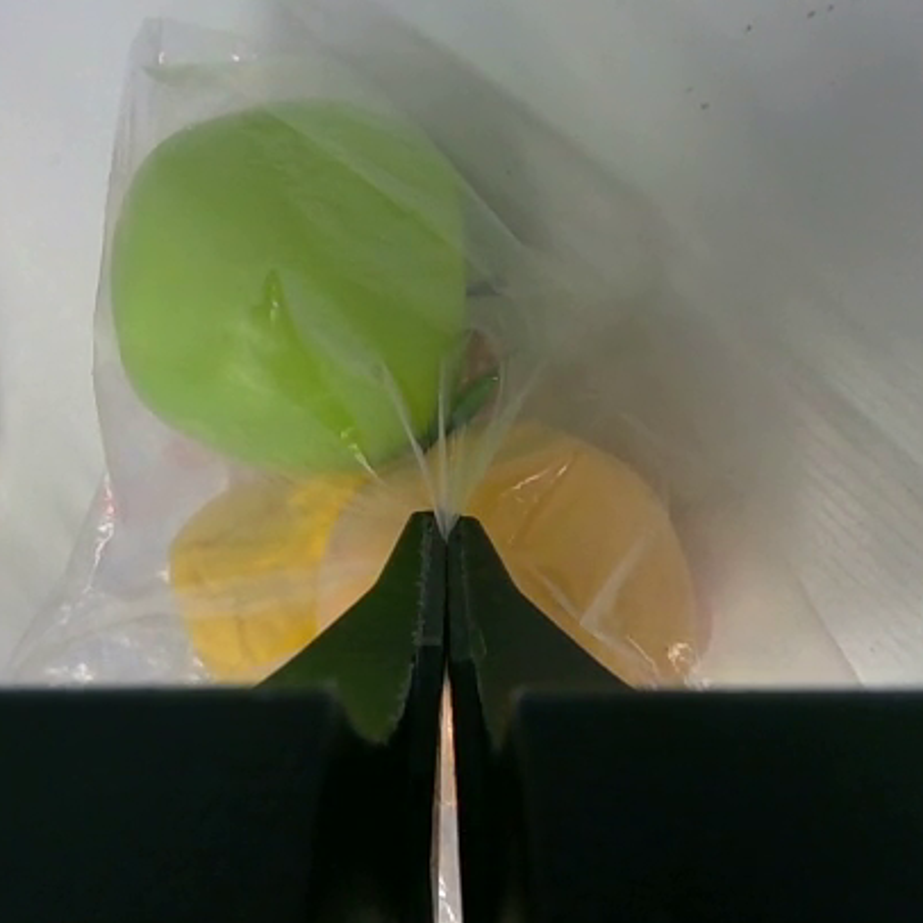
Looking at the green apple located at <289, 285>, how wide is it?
Just about 7.1 centimeters.

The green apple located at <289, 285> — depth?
Around 16.7 centimeters.

